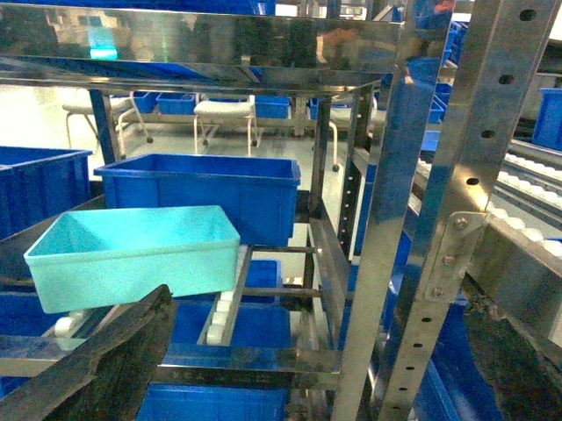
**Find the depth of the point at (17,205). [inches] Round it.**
About 34 inches from the camera.

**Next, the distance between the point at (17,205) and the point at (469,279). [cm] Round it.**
Around 98 centimetres.

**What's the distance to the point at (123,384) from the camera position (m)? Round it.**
It's about 0.07 metres away.

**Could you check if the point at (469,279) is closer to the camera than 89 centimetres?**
yes

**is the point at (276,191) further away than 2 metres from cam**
no

